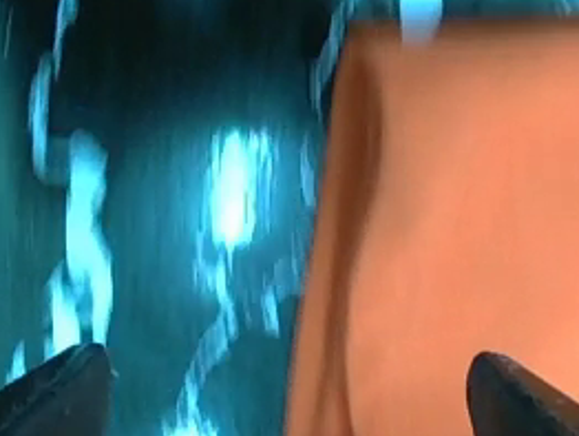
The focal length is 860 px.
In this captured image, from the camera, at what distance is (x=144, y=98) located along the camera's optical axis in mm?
161

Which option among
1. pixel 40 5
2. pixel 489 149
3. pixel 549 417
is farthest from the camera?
pixel 489 149

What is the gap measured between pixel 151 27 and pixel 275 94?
0.086 ft

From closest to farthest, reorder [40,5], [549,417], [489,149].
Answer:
1. [549,417]
2. [40,5]
3. [489,149]

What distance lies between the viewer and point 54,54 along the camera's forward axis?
154mm

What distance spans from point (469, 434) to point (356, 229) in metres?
0.065

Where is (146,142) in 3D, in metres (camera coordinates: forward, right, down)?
(0.165, -0.027, -0.014)

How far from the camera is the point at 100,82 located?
0.518ft

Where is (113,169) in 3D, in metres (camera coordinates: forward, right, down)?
(0.167, -0.034, -0.009)

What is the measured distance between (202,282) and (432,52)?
67mm

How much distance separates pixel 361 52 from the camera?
0.161 meters

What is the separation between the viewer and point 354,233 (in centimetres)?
17.6

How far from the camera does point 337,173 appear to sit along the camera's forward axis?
0.175 meters

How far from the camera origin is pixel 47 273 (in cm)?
17.5

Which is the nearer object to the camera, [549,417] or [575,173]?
[549,417]

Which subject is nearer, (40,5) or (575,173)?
(40,5)

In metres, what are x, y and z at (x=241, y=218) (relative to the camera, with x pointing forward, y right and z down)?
(0.177, -0.010, 0.000)

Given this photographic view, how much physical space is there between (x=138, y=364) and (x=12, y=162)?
0.055 m

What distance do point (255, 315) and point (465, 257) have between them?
4.7 cm

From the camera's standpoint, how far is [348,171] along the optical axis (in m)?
0.174

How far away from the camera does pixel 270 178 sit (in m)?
0.174
